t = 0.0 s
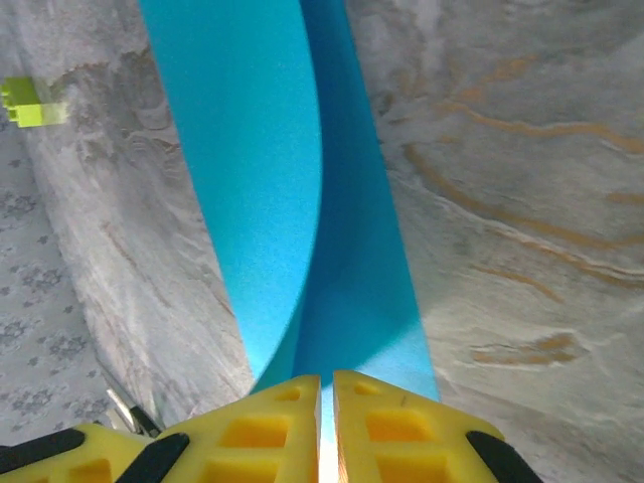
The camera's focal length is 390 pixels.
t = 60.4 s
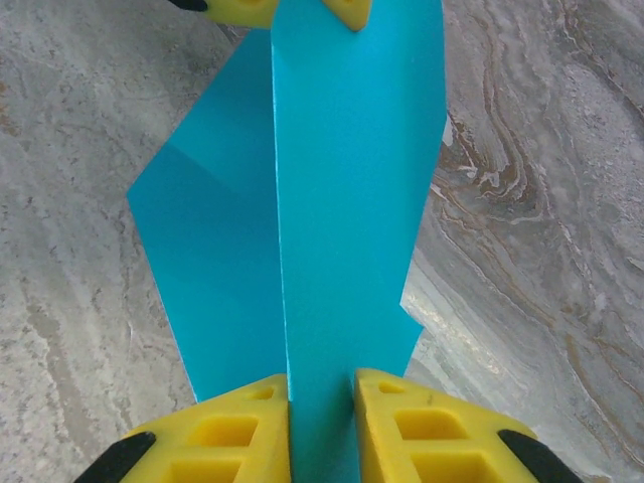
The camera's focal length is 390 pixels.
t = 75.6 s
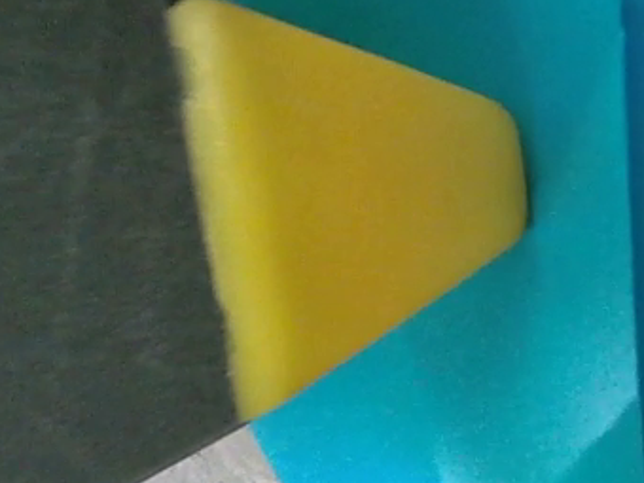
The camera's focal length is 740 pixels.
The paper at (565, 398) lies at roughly 8 cm from the camera.
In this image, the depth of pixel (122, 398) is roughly 6 cm.
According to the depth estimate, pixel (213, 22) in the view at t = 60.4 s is 17 cm from the camera.
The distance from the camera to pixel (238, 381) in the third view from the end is 20 cm.
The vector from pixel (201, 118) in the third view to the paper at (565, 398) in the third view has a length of 5 cm.
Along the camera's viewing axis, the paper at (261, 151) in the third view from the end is 13 cm out.
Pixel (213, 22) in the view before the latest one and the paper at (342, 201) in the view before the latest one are 12 cm apart.
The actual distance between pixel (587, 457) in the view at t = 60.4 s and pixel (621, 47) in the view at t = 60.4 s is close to 26 cm.
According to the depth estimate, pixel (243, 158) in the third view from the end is 14 cm from the camera.
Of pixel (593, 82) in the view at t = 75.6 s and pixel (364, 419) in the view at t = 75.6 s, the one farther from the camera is pixel (364, 419) in the view at t = 75.6 s.
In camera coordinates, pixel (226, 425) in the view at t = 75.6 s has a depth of 6 cm.
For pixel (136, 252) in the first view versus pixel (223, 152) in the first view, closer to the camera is pixel (223, 152) in the first view.
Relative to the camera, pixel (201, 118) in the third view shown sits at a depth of 6 cm.
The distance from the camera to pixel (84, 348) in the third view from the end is 64 cm.
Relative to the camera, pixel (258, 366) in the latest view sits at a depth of 6 cm.
